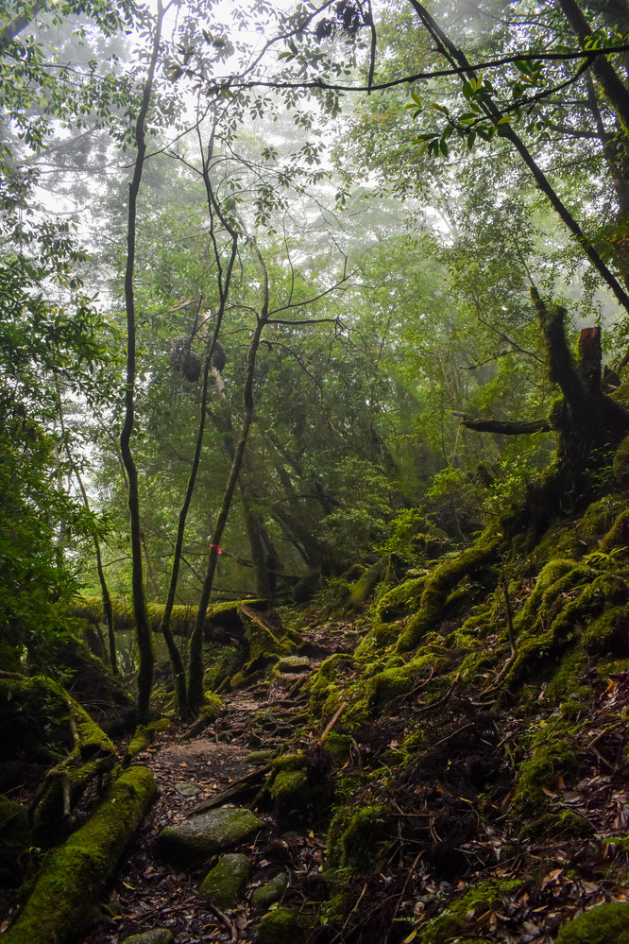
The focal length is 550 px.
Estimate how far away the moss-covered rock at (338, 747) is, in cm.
551.2
